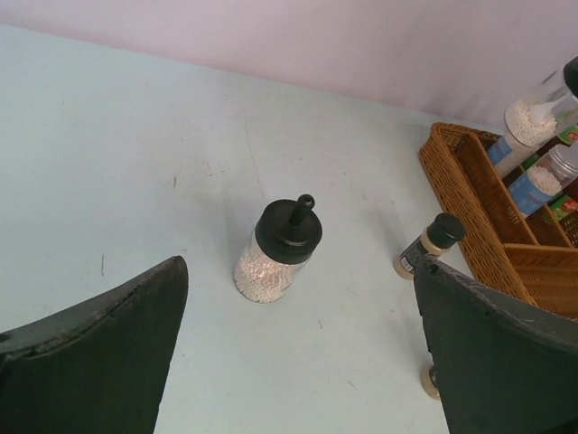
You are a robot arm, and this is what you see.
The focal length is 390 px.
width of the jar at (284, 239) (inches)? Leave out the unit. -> 2.3
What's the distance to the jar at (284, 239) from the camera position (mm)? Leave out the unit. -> 355
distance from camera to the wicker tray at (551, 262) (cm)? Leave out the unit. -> 64.0
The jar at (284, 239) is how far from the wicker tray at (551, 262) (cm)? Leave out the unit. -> 51.8
